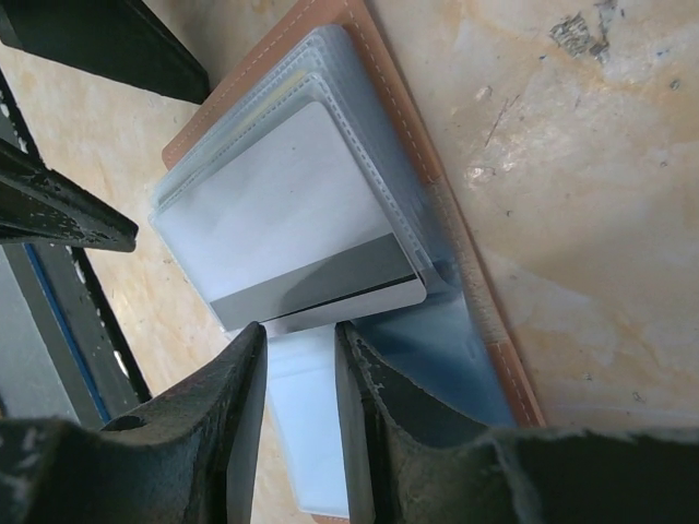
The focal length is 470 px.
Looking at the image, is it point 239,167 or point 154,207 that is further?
point 154,207

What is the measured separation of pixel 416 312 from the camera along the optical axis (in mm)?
122

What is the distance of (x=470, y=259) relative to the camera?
119mm

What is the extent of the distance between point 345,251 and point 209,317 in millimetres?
108

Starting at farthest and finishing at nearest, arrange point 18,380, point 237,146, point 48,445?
point 18,380 > point 237,146 > point 48,445

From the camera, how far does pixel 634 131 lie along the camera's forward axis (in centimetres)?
9.3

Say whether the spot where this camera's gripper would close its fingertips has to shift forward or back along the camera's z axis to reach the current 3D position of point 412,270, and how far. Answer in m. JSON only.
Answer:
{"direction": "back", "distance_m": 0.037}

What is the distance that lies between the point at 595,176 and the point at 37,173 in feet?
0.41

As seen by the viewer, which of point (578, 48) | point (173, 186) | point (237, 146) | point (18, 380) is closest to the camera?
point (578, 48)

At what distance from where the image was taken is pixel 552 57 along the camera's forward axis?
9.8 centimetres

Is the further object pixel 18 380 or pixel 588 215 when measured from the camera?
pixel 18 380

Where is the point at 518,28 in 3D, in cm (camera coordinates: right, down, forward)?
(3.5, -4.8, 10.0)

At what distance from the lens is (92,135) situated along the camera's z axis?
231 millimetres

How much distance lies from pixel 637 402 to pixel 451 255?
50 mm

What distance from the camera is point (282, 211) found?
4.92 inches

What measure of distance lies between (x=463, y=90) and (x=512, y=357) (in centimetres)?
6.5

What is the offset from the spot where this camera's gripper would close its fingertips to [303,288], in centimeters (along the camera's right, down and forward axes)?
(0.2, -1.4, -1.5)

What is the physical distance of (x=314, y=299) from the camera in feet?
0.44

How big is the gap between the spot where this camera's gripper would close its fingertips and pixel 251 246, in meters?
0.03

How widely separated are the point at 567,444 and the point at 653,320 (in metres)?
0.08

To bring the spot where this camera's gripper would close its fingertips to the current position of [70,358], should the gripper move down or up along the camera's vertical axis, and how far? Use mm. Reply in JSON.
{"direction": "down", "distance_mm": 48}

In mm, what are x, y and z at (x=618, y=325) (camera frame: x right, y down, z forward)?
(56, 13, 103)

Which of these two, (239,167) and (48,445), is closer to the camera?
(48,445)

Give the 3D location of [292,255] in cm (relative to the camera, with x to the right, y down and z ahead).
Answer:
(-1.6, -0.2, 13.0)

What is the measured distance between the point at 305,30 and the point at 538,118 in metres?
0.07

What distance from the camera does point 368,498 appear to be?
0.07 metres

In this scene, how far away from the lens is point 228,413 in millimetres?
80
